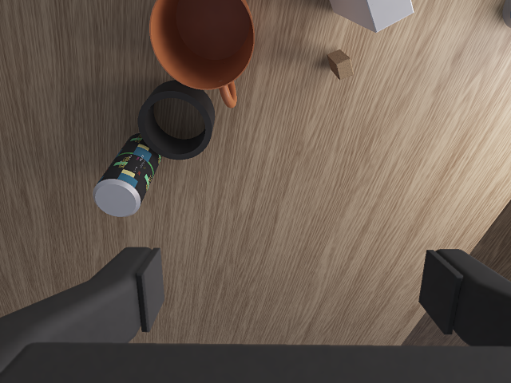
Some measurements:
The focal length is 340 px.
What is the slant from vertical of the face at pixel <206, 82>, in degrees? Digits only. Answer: 1
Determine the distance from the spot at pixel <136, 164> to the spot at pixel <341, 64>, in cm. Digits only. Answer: 26.8
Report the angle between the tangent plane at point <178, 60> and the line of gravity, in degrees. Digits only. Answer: 1
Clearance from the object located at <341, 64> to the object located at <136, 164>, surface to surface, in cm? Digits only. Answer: 25.5
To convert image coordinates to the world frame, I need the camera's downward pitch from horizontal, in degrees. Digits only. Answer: 57
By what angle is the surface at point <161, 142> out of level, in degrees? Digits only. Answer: 90
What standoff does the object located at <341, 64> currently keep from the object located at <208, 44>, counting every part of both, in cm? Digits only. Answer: 9.9
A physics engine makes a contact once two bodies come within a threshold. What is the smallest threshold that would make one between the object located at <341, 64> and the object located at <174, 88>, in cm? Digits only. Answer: 16.1
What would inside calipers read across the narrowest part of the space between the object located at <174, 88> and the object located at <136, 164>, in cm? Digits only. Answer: 0.6
